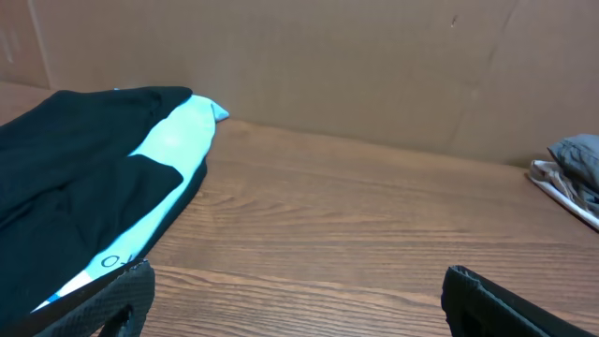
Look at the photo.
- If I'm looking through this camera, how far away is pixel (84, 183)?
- 305 millimeters
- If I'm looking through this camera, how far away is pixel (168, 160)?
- 391 millimeters
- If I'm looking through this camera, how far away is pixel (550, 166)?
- 581 millimeters
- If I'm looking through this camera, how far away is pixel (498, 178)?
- 593 millimeters
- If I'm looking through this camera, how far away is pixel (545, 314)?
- 64 millimeters
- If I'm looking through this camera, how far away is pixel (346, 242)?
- 358 millimeters
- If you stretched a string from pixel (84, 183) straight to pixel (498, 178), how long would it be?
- 673 millimeters
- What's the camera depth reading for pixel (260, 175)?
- 448 millimeters
